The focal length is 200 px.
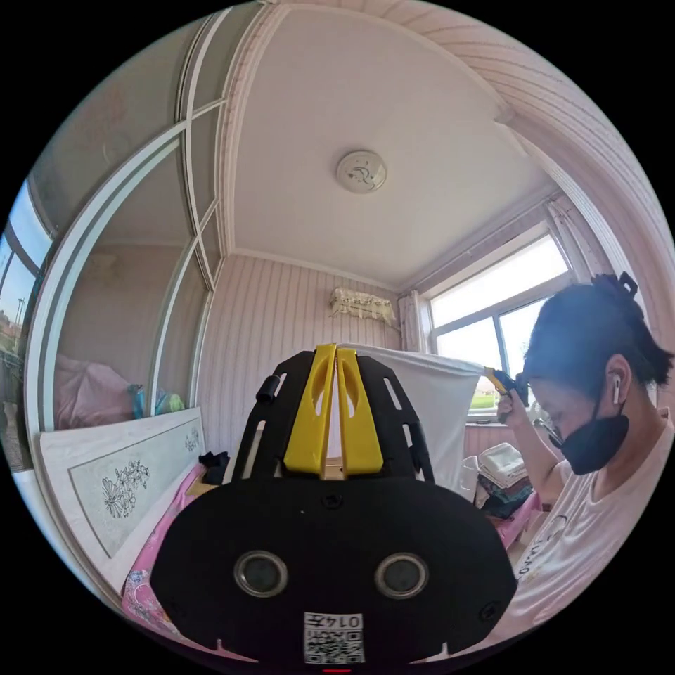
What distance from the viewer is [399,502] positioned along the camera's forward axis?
0.04 m

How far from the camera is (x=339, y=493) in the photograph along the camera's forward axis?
47mm

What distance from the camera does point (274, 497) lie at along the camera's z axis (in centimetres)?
4.5

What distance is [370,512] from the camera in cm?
4.2
